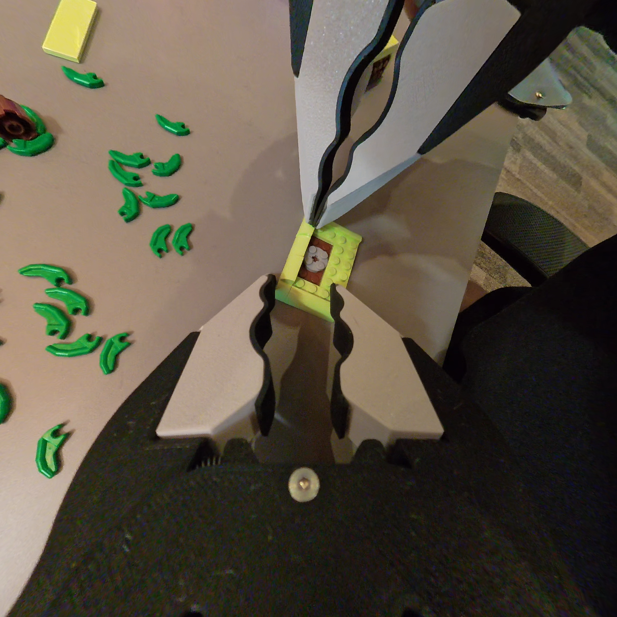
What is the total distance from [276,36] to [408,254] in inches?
7.92

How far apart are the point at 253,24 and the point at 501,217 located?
0.936 feet

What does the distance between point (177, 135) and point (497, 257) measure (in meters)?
1.490

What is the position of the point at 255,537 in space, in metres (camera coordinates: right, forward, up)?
(-0.009, 0.043, -0.038)

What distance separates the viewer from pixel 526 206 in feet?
0.937

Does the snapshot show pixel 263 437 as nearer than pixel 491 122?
Yes

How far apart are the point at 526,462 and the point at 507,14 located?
0.525 feet

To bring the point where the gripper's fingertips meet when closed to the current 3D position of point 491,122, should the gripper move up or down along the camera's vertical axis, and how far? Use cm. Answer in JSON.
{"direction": "up", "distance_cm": 17.8}

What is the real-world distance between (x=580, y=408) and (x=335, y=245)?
143 mm

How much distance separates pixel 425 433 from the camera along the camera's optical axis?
0.063m

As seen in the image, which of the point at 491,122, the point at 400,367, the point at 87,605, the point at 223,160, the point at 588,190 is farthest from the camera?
the point at 588,190

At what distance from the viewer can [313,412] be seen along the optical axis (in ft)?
0.465

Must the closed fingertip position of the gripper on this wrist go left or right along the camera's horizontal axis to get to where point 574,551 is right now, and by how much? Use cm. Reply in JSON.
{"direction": "right", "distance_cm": 9.8}

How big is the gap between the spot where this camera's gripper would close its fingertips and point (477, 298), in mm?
211

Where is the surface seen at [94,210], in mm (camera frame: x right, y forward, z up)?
(-110, 133, 51)

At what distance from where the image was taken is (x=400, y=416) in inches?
2.63

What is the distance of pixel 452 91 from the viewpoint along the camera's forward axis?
0.087m

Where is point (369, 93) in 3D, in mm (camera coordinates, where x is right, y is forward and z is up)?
(52, 221, 183)

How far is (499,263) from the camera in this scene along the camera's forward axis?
125.1 centimetres

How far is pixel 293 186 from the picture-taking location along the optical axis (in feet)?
0.573

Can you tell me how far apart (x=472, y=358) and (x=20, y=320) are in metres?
0.229

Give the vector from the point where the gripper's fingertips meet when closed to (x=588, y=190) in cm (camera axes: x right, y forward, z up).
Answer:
(178.7, 149.7, 73.6)

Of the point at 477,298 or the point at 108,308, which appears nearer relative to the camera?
the point at 108,308

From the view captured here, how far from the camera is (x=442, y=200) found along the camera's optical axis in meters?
0.216

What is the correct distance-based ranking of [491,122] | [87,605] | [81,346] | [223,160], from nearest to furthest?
1. [87,605]
2. [81,346]
3. [223,160]
4. [491,122]

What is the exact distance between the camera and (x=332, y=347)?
154 mm

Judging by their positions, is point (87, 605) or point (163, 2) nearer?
point (87, 605)
